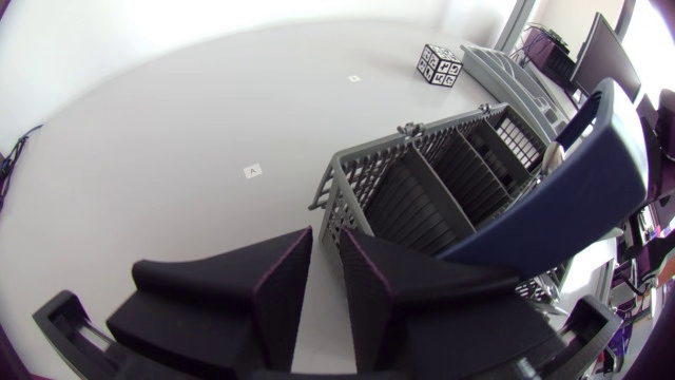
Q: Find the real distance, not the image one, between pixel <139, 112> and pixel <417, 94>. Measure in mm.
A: 459mm.
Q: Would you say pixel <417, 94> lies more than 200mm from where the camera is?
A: Yes.
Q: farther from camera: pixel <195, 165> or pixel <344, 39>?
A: Pixel <344, 39>.
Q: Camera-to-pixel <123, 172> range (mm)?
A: 219mm.
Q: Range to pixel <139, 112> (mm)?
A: 280mm.
